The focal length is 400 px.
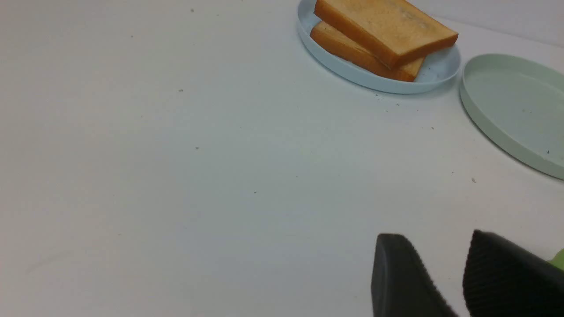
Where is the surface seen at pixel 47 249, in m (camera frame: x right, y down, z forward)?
(-0.126, 0.046, 0.212)

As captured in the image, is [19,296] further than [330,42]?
No

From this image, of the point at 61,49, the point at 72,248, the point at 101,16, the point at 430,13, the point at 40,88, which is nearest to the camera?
the point at 72,248

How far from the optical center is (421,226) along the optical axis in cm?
28.3

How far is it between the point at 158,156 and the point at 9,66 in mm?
141

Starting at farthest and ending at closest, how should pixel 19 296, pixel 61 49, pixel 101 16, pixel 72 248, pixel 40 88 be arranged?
pixel 101 16, pixel 61 49, pixel 40 88, pixel 72 248, pixel 19 296

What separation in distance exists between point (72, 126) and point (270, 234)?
0.508 ft

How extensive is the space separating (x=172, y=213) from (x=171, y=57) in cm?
16.6

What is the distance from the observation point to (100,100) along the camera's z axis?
11.66 inches

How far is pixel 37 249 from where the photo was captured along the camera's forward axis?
0.211m

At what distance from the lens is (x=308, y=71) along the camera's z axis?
0.385m

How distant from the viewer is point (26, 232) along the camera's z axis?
0.709 feet

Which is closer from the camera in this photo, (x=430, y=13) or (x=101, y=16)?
(x=101, y=16)

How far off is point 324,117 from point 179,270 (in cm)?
18.2

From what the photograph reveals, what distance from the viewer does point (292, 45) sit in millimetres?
410

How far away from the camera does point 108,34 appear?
353 mm

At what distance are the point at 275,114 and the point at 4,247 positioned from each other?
0.667 ft

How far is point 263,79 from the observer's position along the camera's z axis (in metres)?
0.359

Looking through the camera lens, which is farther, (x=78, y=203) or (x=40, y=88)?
(x=40, y=88)

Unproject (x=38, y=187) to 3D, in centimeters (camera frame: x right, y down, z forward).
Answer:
(-14.5, 1.4, 23.6)

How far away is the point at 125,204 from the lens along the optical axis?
0.791ft

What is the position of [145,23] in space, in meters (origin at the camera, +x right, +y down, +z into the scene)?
(-0.131, -0.132, 0.377)

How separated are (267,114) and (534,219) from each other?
0.747ft
